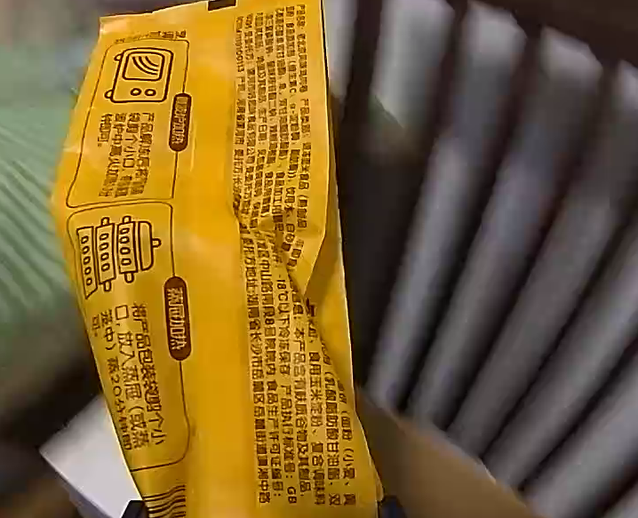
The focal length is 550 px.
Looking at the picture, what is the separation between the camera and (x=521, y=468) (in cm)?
46.2

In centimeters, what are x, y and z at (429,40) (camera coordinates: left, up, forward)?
(-8.4, 16.6, 38.3)

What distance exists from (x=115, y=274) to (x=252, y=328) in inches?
1.36

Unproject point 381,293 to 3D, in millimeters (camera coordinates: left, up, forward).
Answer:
(-55, -30, 481)

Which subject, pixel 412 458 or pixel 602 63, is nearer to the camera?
pixel 412 458

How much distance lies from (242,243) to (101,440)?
19.0 cm

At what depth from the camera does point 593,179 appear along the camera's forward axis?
1.145 feet

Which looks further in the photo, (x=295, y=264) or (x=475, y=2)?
(x=475, y=2)

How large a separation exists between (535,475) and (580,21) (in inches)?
15.16

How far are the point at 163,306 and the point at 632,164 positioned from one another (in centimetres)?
33.8

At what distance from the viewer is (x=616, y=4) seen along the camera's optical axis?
0.288m

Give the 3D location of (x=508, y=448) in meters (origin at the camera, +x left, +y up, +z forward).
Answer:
(-0.177, -0.165, 0.460)

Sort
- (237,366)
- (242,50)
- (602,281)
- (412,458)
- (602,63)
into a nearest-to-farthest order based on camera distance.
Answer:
(237,366)
(242,50)
(412,458)
(602,63)
(602,281)

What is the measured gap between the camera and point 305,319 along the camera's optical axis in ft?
0.392

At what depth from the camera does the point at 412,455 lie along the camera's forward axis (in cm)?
27.8

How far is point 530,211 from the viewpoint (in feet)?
1.259

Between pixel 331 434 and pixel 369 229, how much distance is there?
0.362 metres

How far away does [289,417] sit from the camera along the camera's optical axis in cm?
10.8

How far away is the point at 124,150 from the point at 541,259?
330mm

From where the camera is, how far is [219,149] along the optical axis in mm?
136

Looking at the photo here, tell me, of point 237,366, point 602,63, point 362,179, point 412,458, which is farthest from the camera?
point 362,179

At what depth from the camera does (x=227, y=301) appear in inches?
4.64

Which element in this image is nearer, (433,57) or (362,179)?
(433,57)
